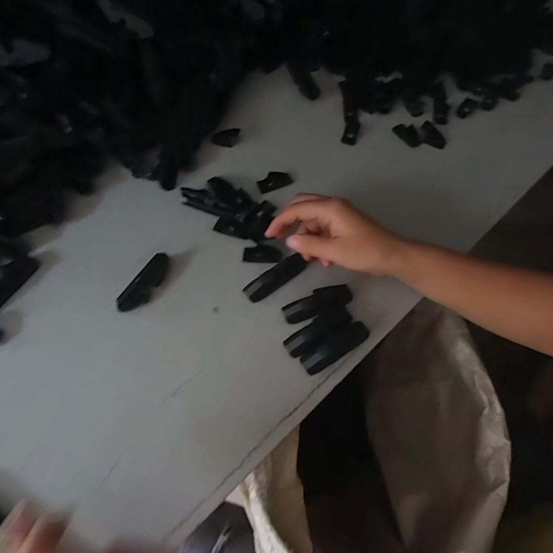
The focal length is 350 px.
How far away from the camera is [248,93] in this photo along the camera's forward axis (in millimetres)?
474

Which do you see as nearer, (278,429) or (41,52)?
(278,429)

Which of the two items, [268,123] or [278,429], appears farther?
[268,123]

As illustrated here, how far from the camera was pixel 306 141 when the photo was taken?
1.522 feet

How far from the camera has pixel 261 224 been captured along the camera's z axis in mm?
397

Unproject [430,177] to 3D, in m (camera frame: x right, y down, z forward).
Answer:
(0.203, -0.131, 0.460)

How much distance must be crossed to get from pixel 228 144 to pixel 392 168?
219 mm

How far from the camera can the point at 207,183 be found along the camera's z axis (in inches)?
16.91

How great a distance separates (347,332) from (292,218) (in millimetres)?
124

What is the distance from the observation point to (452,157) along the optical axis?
0.46 meters

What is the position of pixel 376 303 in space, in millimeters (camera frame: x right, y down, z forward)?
(105, 29, 367)

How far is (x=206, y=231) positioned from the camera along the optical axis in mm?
397

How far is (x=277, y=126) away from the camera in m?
0.47

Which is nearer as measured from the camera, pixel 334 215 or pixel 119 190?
pixel 334 215

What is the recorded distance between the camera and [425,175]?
1.512 feet

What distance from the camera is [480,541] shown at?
1.040 ft

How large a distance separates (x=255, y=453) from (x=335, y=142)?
14.99 inches

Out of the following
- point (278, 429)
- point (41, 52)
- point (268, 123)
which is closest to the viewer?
point (278, 429)

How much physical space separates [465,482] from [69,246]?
1.662 feet

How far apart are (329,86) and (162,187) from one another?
0.29 meters

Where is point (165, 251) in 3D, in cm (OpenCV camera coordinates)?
(-12.3, -2.8, 38.7)

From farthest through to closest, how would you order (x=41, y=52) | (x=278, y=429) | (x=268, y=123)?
(x=268, y=123) → (x=41, y=52) → (x=278, y=429)

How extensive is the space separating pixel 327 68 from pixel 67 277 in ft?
1.48
